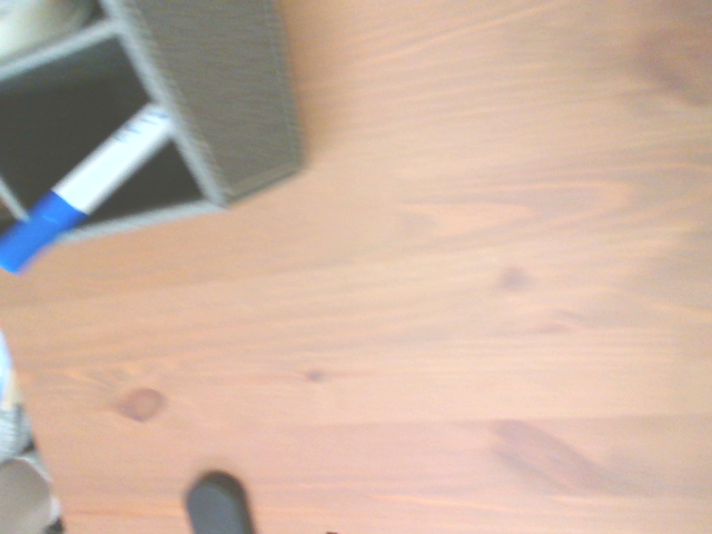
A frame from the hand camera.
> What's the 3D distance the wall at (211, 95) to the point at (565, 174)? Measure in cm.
14.0cm.
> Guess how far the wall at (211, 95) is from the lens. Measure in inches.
9.2in.
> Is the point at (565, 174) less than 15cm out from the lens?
No.
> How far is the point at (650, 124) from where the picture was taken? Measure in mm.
255mm.
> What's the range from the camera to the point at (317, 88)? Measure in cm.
28.9cm.
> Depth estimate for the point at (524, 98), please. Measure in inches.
10.4in.
